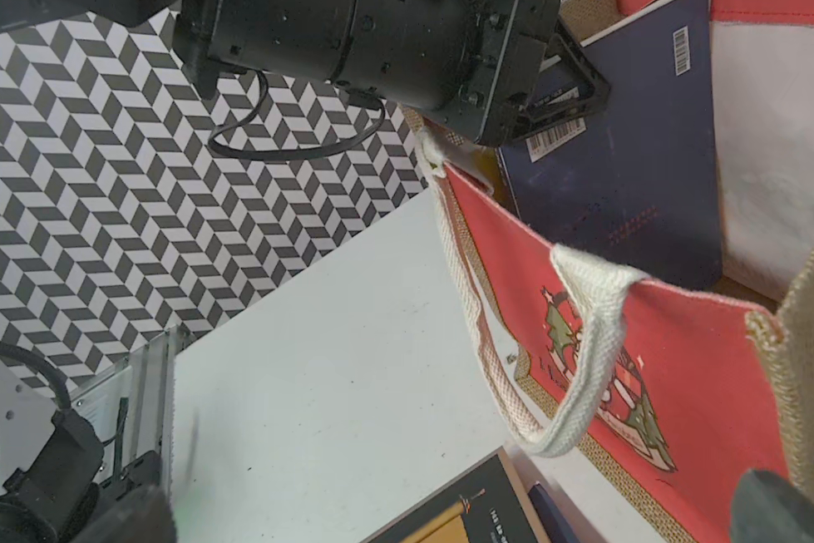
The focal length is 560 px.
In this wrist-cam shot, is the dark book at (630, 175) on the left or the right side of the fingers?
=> Right
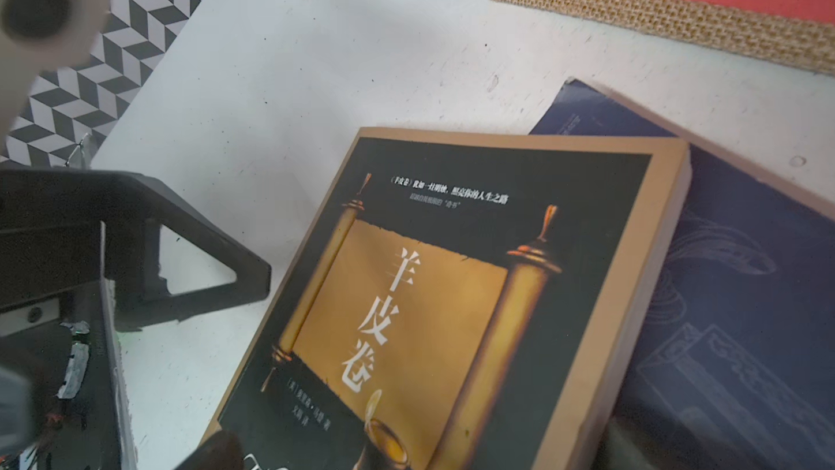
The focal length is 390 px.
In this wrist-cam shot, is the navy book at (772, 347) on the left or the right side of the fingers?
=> Right
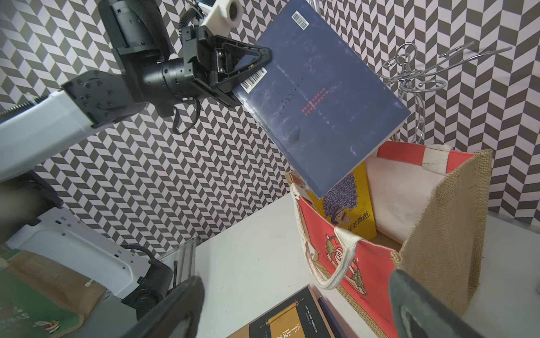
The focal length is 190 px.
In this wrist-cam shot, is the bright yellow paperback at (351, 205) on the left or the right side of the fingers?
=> Right
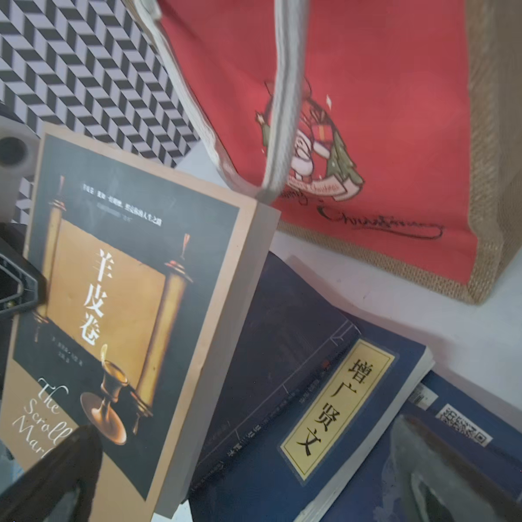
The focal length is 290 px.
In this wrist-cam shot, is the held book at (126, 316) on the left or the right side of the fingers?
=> Left
